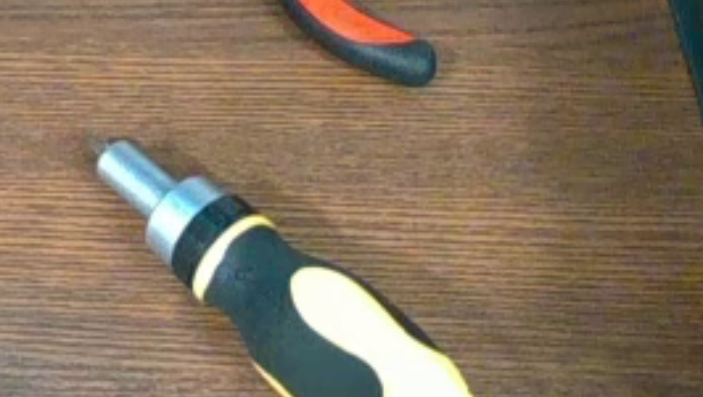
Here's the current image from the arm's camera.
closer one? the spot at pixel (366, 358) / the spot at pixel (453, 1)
the spot at pixel (366, 358)
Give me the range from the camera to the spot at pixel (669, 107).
25.3 centimetres
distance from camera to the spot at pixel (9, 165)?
22.5 centimetres
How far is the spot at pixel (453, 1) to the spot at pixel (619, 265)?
9.5 centimetres
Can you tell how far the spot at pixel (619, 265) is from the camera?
22.5 centimetres
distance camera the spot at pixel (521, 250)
22.5 centimetres
